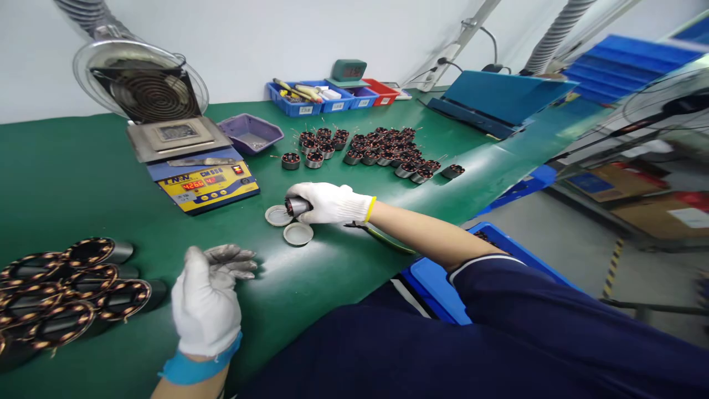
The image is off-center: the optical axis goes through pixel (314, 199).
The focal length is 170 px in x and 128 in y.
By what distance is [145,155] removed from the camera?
0.271 metres

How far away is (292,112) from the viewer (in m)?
0.576

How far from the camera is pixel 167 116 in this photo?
334 mm

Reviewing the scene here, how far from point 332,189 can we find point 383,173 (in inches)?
11.30

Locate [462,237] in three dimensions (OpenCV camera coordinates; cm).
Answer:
(20.0, 6.9, 23.3)

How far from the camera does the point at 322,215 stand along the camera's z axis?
0.860 ft

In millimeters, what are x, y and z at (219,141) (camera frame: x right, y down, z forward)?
(-177, -144, 322)

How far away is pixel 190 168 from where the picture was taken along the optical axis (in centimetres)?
28.4

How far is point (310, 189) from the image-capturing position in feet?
0.864

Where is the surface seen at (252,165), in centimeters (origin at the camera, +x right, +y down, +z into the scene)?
(-16.4, -12.0, 45.7)

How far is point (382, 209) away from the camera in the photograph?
24.6 cm

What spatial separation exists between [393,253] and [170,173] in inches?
16.63

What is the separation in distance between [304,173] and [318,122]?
0.337 m

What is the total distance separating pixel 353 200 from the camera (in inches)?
9.89

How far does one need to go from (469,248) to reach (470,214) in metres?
0.260

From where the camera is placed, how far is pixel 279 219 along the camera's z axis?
334 millimetres

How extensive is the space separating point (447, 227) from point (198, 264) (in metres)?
0.302
